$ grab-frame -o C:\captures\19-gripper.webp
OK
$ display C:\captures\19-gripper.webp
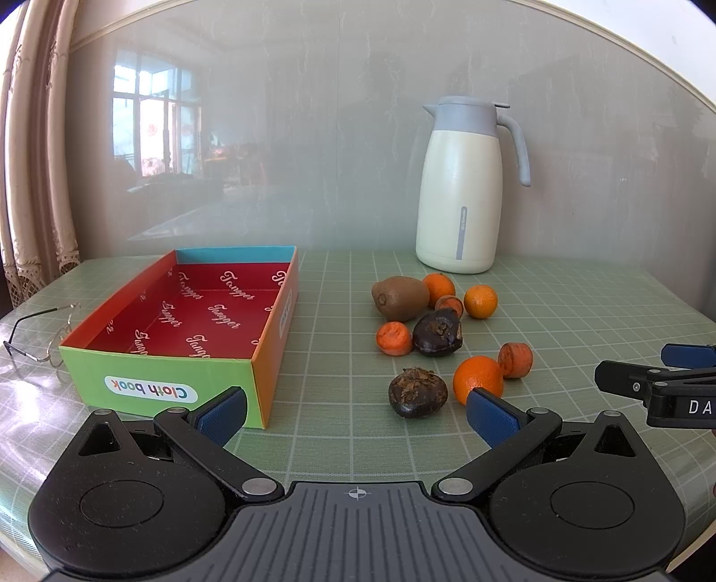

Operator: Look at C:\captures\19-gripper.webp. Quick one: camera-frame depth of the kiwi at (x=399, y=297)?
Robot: 33.3 cm
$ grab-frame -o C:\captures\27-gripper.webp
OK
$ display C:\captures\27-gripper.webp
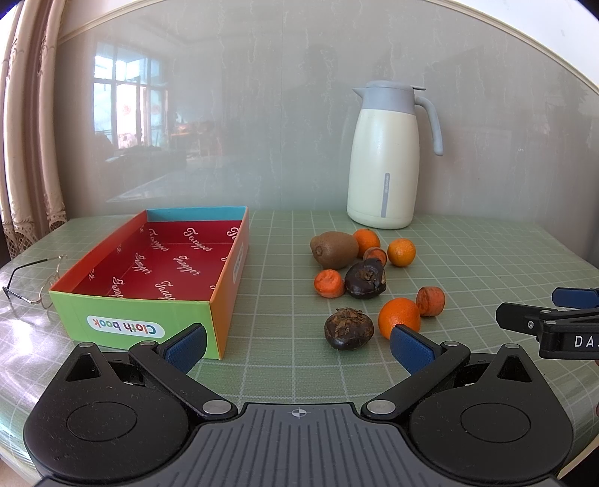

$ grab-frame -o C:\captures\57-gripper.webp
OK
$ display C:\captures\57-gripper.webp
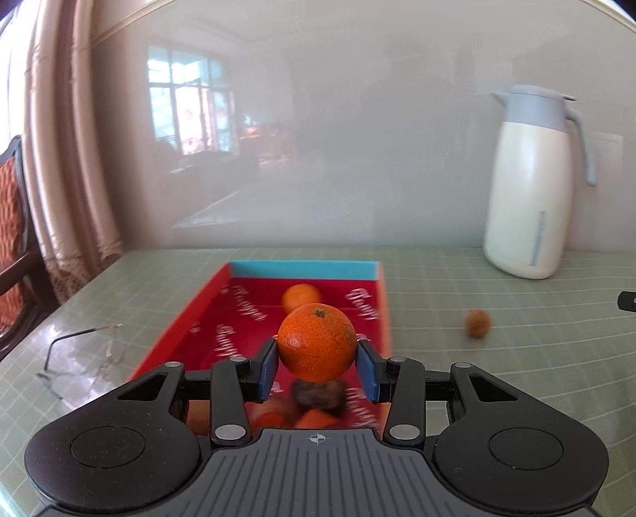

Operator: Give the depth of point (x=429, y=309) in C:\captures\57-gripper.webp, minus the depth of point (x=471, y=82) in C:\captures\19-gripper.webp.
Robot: -15.3 cm
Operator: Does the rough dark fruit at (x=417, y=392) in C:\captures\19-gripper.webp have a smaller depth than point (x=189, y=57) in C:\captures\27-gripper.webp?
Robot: Yes
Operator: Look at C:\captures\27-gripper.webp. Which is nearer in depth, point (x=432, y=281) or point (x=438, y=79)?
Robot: Point (x=432, y=281)
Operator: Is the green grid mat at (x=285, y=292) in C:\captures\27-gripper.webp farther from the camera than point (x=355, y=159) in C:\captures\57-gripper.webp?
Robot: No
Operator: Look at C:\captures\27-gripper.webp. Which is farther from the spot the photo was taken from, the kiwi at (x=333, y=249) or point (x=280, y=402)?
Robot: The kiwi at (x=333, y=249)
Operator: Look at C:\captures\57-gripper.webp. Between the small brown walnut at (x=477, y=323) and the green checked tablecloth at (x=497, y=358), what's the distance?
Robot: 4.0 cm
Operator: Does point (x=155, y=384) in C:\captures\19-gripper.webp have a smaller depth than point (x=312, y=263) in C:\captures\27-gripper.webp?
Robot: Yes
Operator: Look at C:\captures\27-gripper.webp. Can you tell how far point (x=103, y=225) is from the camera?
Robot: 49.7 cm
